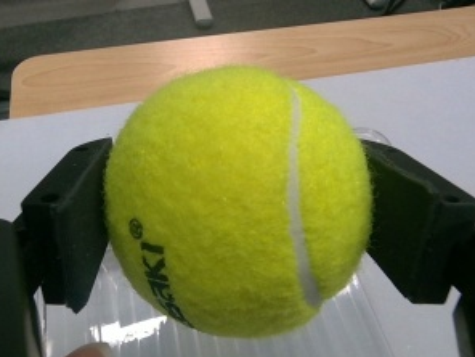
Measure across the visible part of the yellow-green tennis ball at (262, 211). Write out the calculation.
True span ≈ 6.6 cm
Opposite edges: (111, 154), (363, 249)
Span in the image = sqrt((363 - 111)^2 + (249 - 154)^2) = 269 px
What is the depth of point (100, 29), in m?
1.427
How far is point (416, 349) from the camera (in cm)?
18.8
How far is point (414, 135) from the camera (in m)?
0.270
